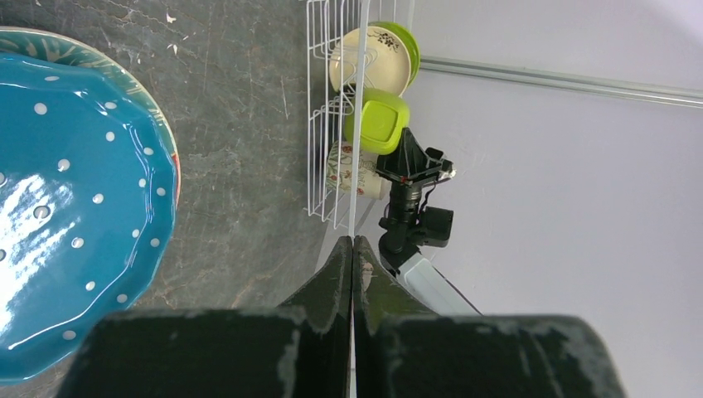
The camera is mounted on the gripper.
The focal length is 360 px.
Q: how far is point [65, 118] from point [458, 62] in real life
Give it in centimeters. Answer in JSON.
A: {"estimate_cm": 87.2}
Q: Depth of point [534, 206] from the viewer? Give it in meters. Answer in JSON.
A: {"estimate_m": 0.822}
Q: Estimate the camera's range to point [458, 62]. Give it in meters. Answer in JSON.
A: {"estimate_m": 0.915}
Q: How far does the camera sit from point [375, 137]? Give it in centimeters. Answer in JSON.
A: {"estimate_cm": 58.0}
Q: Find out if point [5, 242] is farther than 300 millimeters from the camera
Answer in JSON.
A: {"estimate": false}
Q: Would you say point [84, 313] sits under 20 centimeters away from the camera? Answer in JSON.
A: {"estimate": false}
